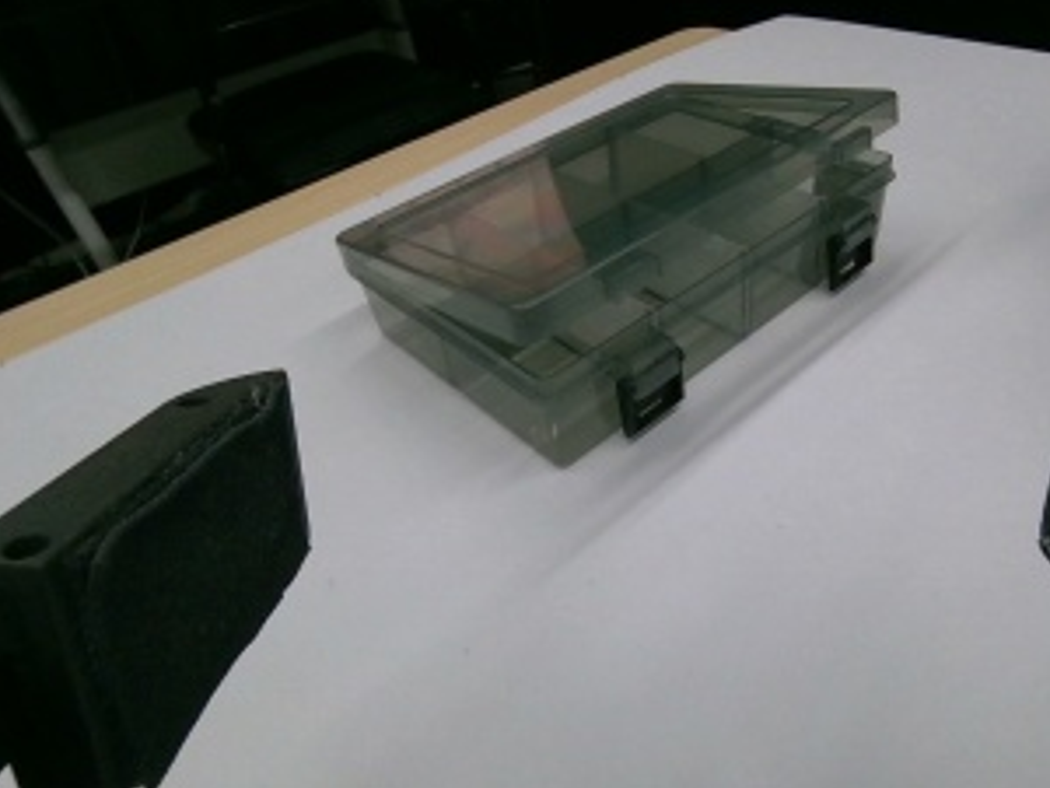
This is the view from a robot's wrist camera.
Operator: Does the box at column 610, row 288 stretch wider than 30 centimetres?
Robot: no
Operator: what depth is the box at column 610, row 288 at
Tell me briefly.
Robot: I'd say 24.7 centimetres.
